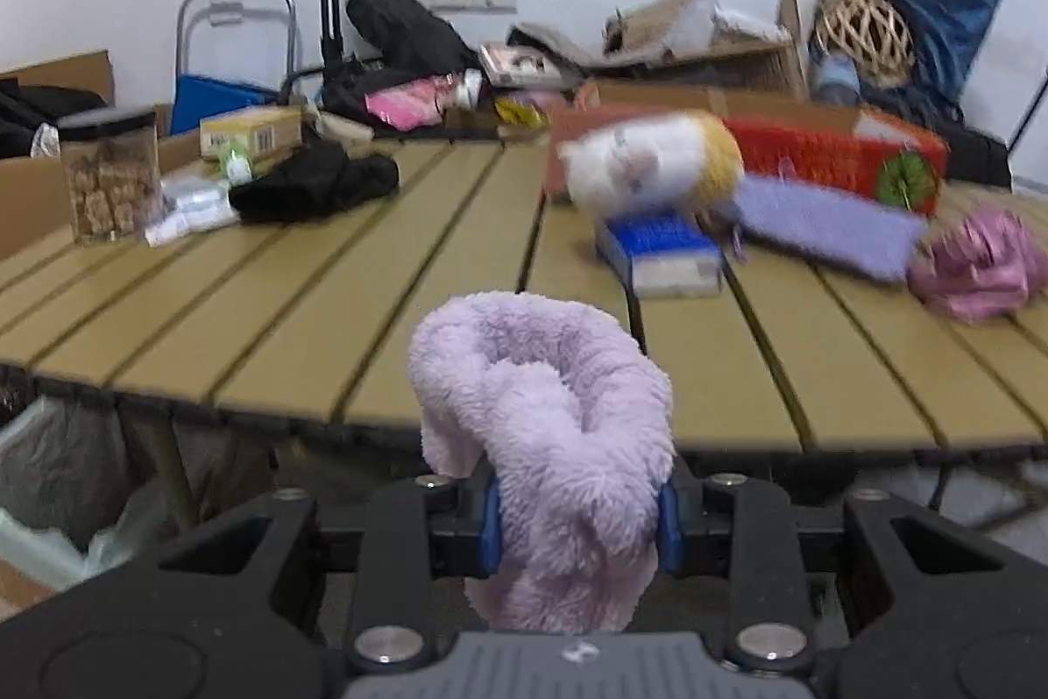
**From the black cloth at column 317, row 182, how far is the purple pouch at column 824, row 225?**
0.350 metres.

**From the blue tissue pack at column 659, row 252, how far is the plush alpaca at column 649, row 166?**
0.047 metres.

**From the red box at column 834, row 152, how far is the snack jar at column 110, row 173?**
0.579 metres.

